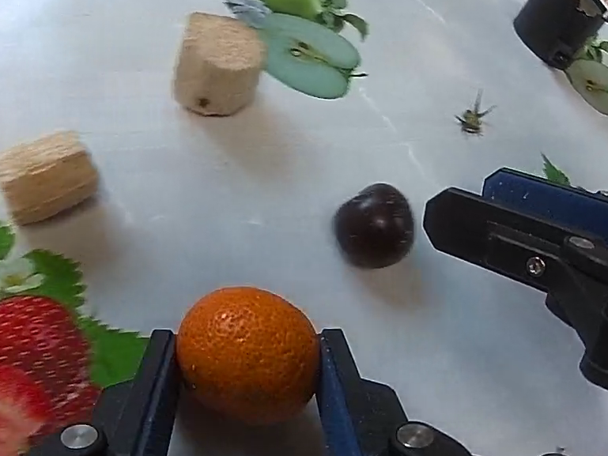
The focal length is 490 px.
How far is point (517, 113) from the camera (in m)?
0.244
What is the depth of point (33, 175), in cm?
12.2
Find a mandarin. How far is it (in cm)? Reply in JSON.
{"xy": [245, 347], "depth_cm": 10.5}
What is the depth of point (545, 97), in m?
0.269
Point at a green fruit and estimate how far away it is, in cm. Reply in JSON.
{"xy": [302, 33], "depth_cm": 22.2}
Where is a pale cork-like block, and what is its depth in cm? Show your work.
Position in the image: (223, 54)
Opposite edges: (179, 55), (259, 77)
Size in pixels = √((259 - 179)² + (77 - 55)²) = 83 px
Real size ≈ 2.9 cm
Depth = focal length · real size / size in pixels = 490 · 2.9 / 83 = 17.1 cm
